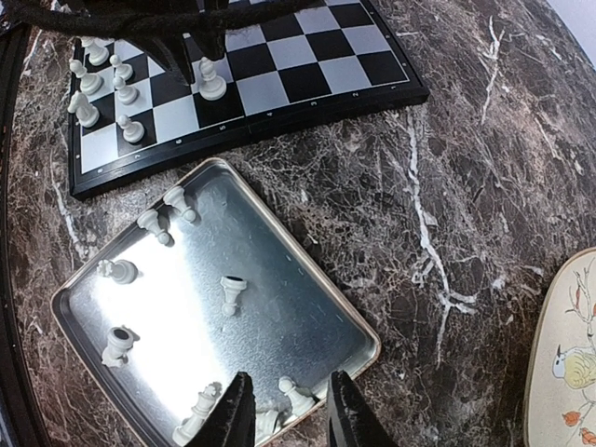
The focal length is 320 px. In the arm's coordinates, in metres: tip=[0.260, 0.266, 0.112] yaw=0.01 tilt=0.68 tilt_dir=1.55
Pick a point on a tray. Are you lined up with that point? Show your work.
Tray: at (294, 328)
Going straight down, the gripper lands at: (287, 343)
Gap right in the image ≈ 0.005 m
Gap up in the image ≈ 0.010 m
Image right, in the arm's axes = (cos(yaw), sin(yaw)) = (cos(0.01), sin(0.01)) = (1.000, 0.010)
Image up, in the arm's axes = (-sin(yaw), cos(yaw)) = (-0.010, 1.000)
Move = gap right * image right + gap up * image up = 0.005 * (1.000, 0.010) + 0.010 * (-0.010, 1.000) = (0.005, 0.010) m
New position = tip + move = (0.260, 0.266) + (0.005, 0.010) = (0.265, 0.276) m
Length of the move = sqrt(0.005^2 + 0.010^2) = 0.011 m
Lined up (within 0.02 m)? 0.011 < 0.02, so yes
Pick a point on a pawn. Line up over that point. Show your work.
Pawn: at (133, 129)
Going straight down, the gripper lands at: (287, 343)
Gap right in the image ≈ -0.107 m
Gap up in the image ≈ 0.139 m
Image right, in the arm's axes = (cos(yaw), sin(yaw)) = (cos(0.01), sin(0.01)) = (1.000, 0.010)
Image up, in the arm's axes = (-sin(yaw), cos(yaw)) = (-0.010, 1.000)
Move = gap right * image right + gap up * image up = -0.107 * (1.000, 0.010) + 0.139 * (-0.010, 1.000) = (-0.108, 0.138) m
New position = tip + move = (0.260, 0.266) + (-0.108, 0.138) = (0.152, 0.404) m
Length of the move = sqrt((-0.108)^2 + 0.138^2) = 0.175 m
Lined up before moving (within 0.02 m)? 0.175 >= 0.02, so no
